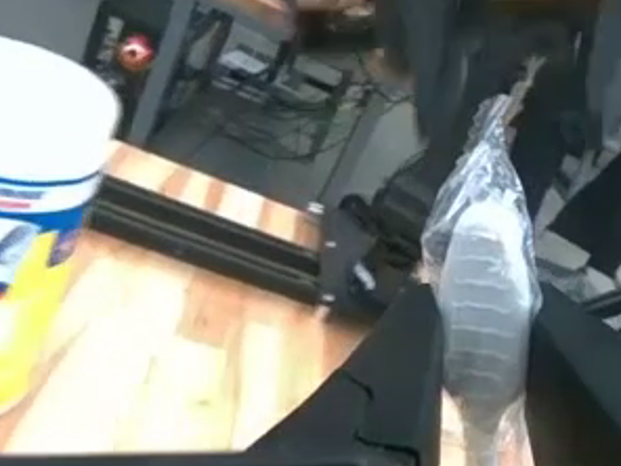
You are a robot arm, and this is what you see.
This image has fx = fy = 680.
Check if pixel <82, 435> is closer to camera than pixel <233, 357>. True or false?

True.

Check if pixel <19, 135> is closer to camera than pixel <548, 311>. True or false?

False.

Check if pixel <464, 408> is closer to camera than pixel <80, 34>. True or false?

True.

Tell me the distance from the viewpoint to pixel <261, 349>. In m, please.

0.614 metres.

